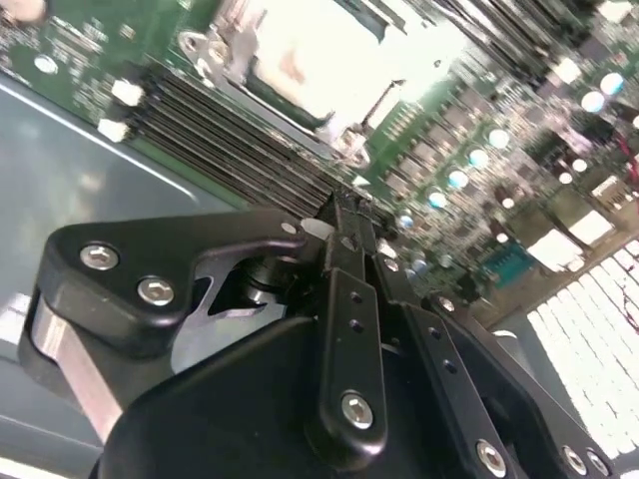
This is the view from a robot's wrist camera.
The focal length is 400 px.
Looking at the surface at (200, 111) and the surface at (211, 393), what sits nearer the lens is the surface at (211, 393).
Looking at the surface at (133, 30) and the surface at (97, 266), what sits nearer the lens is the surface at (97, 266).
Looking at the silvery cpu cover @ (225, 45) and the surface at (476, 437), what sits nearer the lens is the surface at (476, 437).
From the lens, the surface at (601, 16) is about 15.3 centimetres away.
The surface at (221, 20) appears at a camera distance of 16.3 centimetres.
